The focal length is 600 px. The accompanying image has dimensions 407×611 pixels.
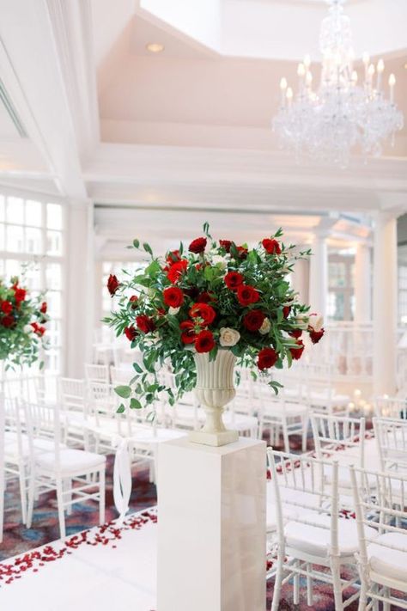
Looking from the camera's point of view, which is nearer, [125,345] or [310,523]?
[310,523]

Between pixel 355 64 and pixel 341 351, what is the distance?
4.74 metres

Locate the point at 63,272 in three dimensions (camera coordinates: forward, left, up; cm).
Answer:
(844, 198, 46)

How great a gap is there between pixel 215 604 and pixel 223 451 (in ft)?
1.85

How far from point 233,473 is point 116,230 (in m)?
8.39

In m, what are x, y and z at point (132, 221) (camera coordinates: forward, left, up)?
(9.49, 1.12, 1.34)

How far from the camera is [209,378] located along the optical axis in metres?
2.39

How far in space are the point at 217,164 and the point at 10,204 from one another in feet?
9.06

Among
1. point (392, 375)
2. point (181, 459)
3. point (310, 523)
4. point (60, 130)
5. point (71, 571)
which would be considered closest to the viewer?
point (181, 459)

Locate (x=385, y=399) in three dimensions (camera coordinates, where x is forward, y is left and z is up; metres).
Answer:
(4.50, -1.37, -0.70)

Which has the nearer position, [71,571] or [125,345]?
[71,571]

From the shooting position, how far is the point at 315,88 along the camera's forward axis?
281 inches

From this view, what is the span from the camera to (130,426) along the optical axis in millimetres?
5059

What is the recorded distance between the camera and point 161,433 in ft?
17.0

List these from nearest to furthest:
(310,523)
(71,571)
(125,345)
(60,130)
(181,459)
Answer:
(181,459) < (310,523) < (71,571) < (60,130) < (125,345)

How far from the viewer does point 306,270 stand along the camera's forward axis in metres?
15.1

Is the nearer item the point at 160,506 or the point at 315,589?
the point at 160,506

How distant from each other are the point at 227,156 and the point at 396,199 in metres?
2.84

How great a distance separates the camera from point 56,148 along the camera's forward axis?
5648 millimetres

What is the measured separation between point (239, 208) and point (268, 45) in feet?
9.49

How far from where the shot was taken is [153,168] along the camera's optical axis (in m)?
7.27

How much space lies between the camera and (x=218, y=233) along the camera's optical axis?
11414 millimetres

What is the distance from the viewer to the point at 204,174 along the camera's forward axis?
7.29 metres
